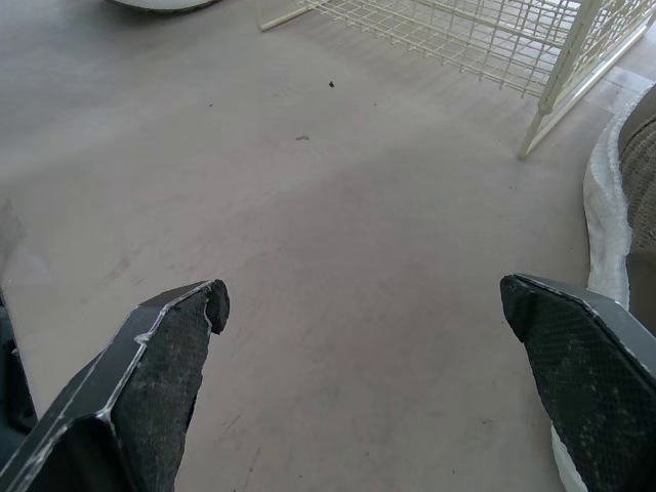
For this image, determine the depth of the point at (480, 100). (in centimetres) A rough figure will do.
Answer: 26 cm
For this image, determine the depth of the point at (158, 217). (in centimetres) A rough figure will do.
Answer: 21 cm
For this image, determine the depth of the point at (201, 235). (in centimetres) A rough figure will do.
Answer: 20 cm
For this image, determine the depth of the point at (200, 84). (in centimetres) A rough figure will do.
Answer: 29 cm
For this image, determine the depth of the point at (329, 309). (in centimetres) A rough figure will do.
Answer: 17 cm
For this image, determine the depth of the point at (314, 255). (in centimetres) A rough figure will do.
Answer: 19 cm
